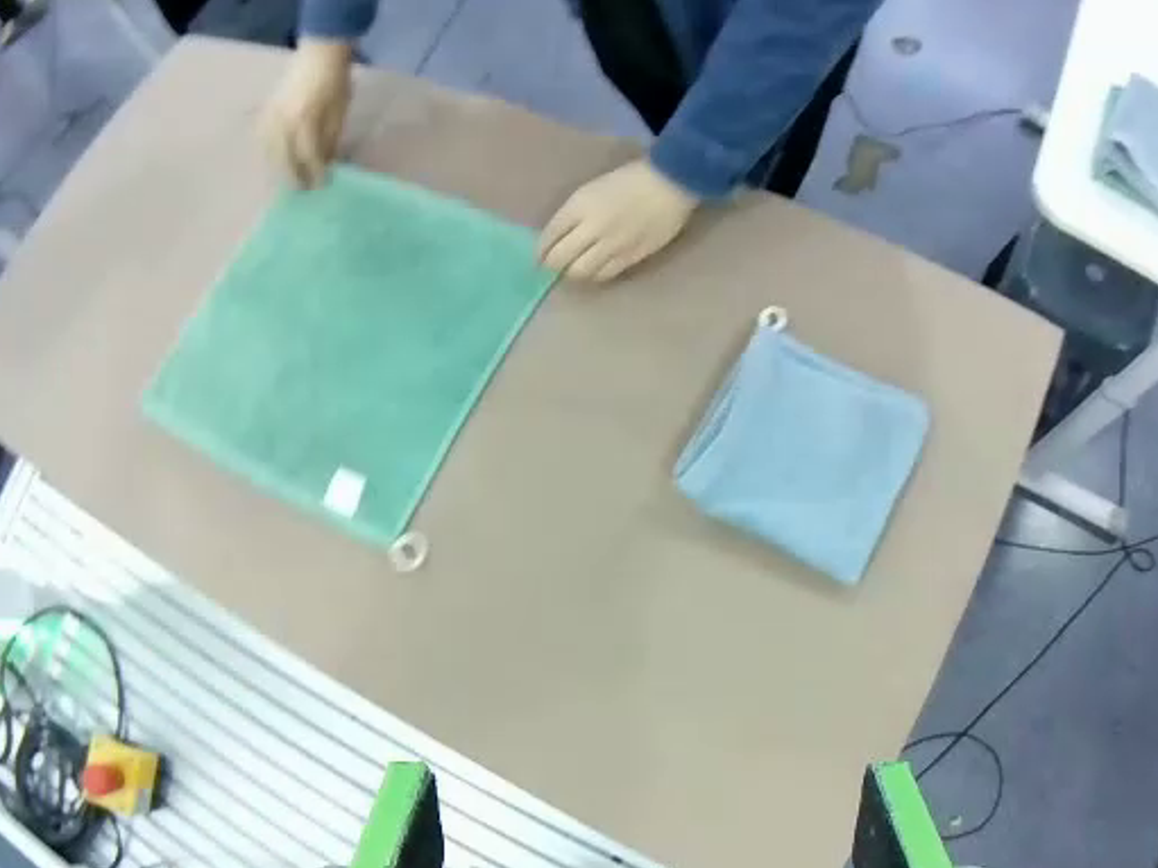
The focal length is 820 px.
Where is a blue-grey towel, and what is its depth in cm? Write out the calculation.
Location: (807, 452)
Edges: (714, 397), (900, 492)
Size in pixels = sqrt((900 - 714)^2 + (492 - 397)^2) = 209 px
Real size: about 17.1 cm
Depth = focal length * real size / size in pixels = 820 * 17.1 / 209 = 67.1 cm
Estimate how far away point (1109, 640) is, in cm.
150.4
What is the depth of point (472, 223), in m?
0.76
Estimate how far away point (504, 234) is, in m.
0.75
